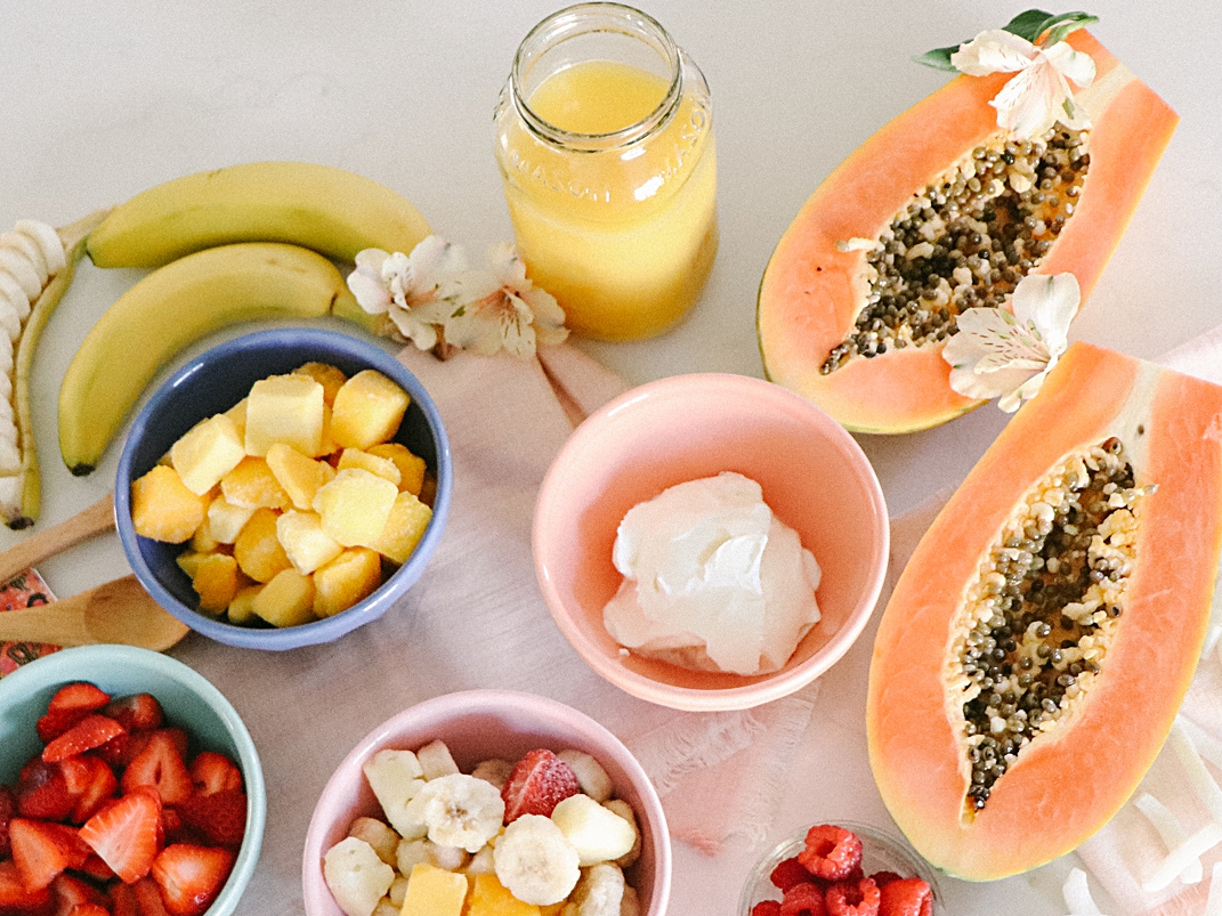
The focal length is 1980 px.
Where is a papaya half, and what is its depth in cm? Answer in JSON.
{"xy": [1053, 617], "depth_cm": 85.8}
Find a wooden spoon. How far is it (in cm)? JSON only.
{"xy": [11, 624], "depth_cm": 90.9}
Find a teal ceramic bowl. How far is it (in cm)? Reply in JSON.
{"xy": [15, 745], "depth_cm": 87.8}
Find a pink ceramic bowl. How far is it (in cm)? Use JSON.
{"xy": [475, 745], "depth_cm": 88.0}
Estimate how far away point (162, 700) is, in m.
0.88
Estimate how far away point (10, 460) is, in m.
0.93
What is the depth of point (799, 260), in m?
0.87
